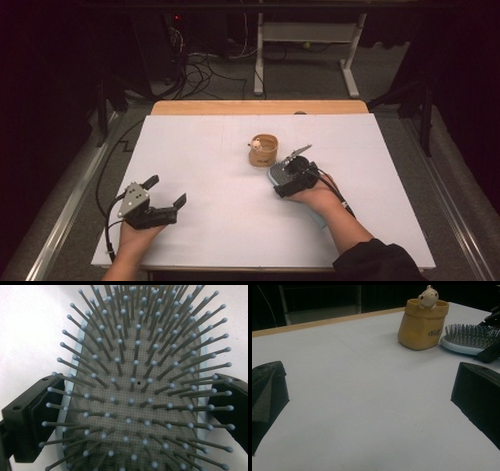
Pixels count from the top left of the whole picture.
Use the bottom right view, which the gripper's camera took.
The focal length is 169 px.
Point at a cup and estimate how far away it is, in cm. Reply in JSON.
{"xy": [423, 323], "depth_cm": 28.6}
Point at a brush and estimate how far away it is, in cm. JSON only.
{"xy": [468, 339], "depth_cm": 30.1}
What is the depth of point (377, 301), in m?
2.146
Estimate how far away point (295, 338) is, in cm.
34.7
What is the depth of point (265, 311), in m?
1.421
